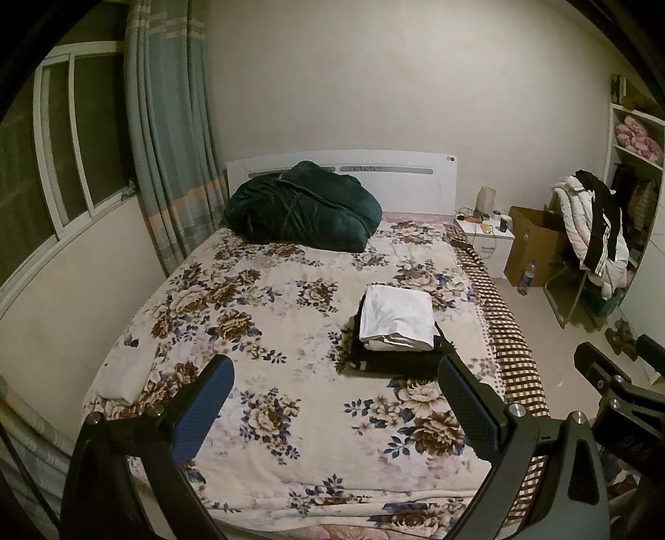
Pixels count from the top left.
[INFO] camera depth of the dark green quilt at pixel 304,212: 50 in
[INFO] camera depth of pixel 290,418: 23 in
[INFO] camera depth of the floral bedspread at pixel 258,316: 36 in
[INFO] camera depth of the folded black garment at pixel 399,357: 25 in
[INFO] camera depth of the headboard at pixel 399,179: 61 in
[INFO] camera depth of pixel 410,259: 47 in
